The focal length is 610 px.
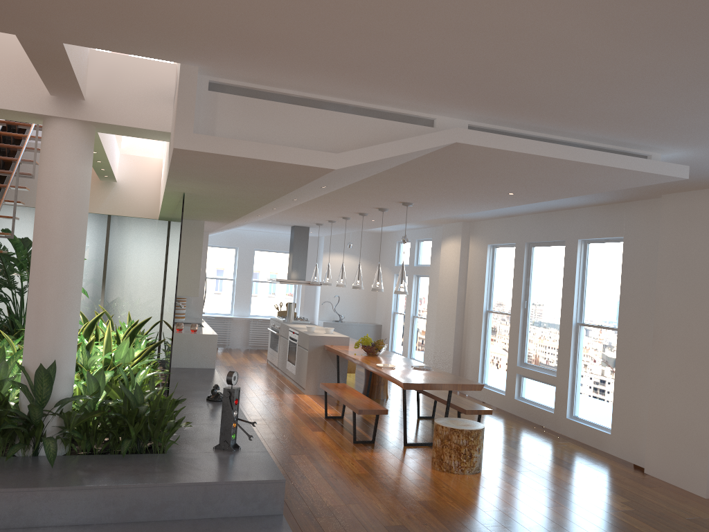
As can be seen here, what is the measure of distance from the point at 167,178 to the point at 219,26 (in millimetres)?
1838

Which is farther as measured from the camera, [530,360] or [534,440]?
[530,360]

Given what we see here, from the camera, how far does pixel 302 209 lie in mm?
8085

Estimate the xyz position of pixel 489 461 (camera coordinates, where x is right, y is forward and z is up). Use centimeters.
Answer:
(130, 593, -189)

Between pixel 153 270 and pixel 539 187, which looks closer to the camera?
pixel 539 187

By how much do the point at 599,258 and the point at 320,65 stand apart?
5.15 metres

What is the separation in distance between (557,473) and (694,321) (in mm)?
1859

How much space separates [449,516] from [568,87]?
3.06m

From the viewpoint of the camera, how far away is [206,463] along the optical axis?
160 inches

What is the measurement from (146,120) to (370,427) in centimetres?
427

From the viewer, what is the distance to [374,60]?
2.93 m

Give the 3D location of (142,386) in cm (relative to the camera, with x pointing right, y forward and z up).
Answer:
(-167, 484, -95)

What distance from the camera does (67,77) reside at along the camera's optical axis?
11.7 feet

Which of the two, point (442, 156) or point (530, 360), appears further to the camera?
point (530, 360)

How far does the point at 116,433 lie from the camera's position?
13.5 feet

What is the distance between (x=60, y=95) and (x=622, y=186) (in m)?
4.07

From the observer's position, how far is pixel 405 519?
432 centimetres

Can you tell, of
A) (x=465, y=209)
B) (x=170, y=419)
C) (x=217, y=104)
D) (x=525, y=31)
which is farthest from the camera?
(x=465, y=209)

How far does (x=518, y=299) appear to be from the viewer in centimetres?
840

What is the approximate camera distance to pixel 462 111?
365cm

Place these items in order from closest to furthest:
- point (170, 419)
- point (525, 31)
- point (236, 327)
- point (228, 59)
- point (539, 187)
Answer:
point (525, 31)
point (228, 59)
point (170, 419)
point (539, 187)
point (236, 327)

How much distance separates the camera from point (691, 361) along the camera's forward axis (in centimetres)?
554

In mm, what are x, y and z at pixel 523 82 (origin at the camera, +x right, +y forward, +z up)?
(843, 3070, 919)
